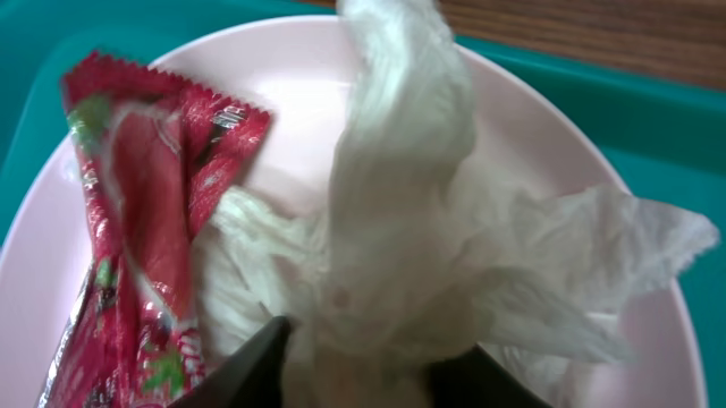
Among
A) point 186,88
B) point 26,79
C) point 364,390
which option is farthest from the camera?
point 26,79

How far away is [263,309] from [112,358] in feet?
0.110

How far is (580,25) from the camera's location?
10.9 centimetres

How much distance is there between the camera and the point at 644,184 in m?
0.098

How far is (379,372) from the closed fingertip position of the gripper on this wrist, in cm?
2.0

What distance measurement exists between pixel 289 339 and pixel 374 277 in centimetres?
2.5

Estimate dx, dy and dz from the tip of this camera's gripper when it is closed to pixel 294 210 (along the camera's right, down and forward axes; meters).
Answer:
(-0.019, -0.033, 0.014)

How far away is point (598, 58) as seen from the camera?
107 mm

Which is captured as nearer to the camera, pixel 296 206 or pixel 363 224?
pixel 363 224

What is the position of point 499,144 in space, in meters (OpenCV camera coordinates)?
(0.036, -0.015, 0.096)

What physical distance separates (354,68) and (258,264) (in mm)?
61

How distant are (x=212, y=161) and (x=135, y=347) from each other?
0.047 m

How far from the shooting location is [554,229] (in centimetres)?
8.3

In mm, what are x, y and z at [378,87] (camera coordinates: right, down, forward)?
(5, -29, 93)

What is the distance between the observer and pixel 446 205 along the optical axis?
0.088 m

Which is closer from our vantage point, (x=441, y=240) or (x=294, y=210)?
(x=441, y=240)

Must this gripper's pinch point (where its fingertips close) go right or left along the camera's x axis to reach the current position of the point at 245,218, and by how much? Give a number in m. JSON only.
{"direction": "left", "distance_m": 0.030}

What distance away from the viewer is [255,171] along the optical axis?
0.112 metres

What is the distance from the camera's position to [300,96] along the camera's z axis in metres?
0.113

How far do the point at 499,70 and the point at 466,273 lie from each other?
0.050 meters

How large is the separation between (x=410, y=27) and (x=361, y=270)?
0.197ft

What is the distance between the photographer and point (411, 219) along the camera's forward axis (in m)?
0.086

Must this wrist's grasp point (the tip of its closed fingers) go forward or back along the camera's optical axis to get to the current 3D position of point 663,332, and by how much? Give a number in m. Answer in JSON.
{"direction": "back", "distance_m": 0.018}

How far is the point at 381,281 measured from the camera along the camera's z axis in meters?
0.081

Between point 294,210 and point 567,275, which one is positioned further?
point 294,210

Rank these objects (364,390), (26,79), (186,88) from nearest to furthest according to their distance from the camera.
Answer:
1. (364,390)
2. (186,88)
3. (26,79)

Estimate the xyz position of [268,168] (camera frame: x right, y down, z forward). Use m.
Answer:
(-0.028, -0.010, 0.113)
